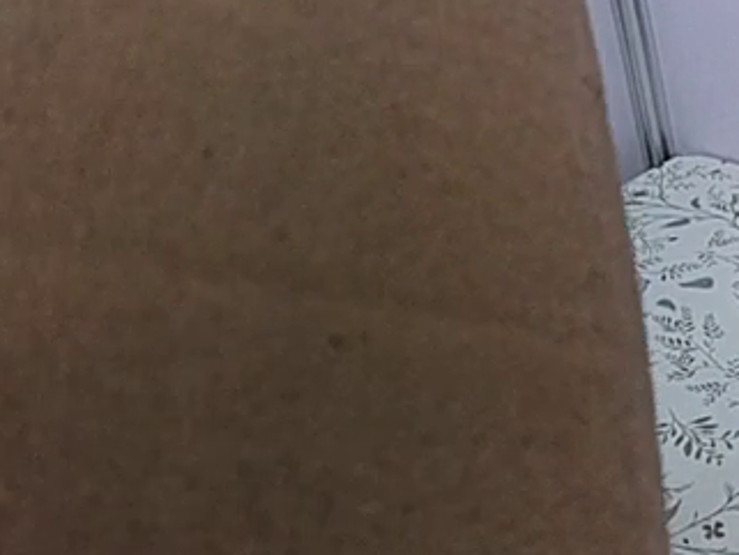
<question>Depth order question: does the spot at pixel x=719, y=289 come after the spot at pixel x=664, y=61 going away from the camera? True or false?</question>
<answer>false</answer>
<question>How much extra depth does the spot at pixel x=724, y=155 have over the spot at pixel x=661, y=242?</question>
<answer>4.2 in</answer>
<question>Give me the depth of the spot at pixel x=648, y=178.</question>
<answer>33.4 in</answer>
